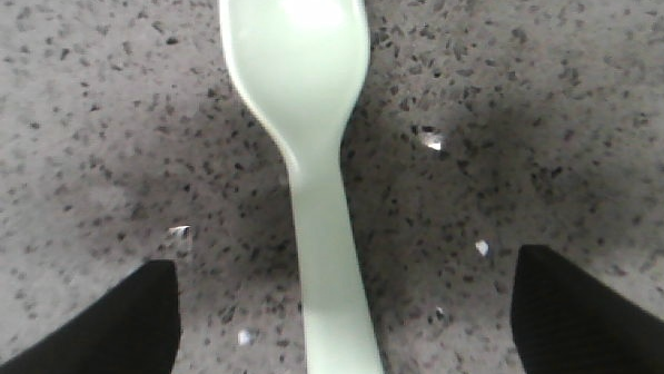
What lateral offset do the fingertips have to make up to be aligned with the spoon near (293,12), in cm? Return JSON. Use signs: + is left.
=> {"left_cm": 1.1}
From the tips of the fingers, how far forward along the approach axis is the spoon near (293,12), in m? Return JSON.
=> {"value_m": 0.022}
